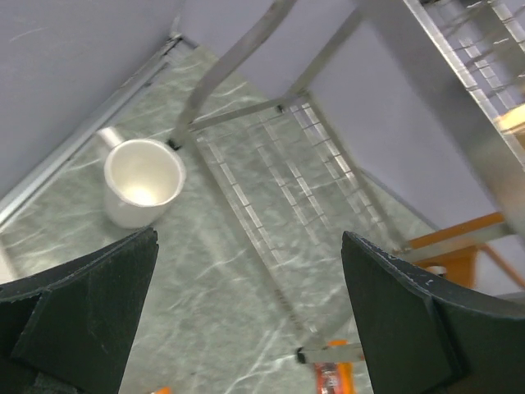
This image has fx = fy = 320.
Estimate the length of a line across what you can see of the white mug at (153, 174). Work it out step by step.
Physical span ≈ 8.5 cm
Edge pixels: (105, 179), (184, 171)
Span in the image = √((184 − 105)² + (179 − 171)²) = 79 px
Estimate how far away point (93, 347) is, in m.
0.095
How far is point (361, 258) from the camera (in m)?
0.119
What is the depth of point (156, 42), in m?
0.561
